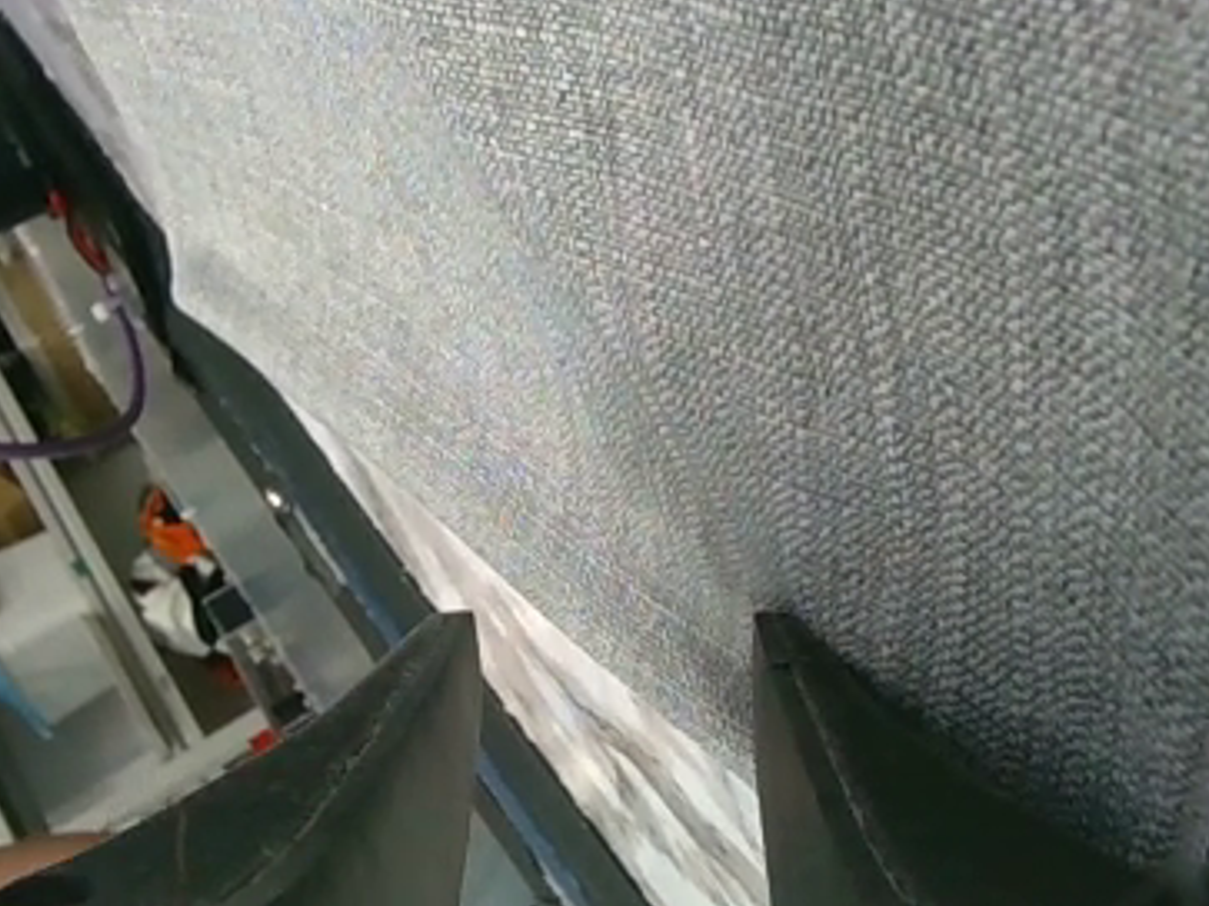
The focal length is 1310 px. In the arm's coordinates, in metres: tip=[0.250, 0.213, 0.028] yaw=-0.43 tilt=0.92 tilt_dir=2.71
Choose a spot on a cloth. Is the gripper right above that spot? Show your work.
Cloth: at (847, 144)
Where the gripper would land: (708, 582)
Error right in the picture ≈ 0.014 m
Error up in the picture ≈ 0.069 m
Picture right, in the arm's axes = (cos(yaw), sin(yaw)) = (cos(-0.43), sin(-0.43)) = (0.909, -0.417)
Picture up, in the arm's axes = (-sin(yaw), cos(yaw)) = (0.417, 0.909)
Move = error right × picture right + error up × picture up = 0.014 × (0.909, -0.417) + 0.069 × (0.417, 0.909) = (0.041, 0.057) m
Target = tip + move = (0.250, 0.213) + (0.041, 0.057) = (0.291, 0.270) m
Distance to move = √(0.041² + 0.057²) = 0.070 m
Lined up (within 0.02 m)? 0.070 ≥ 0.02, so no
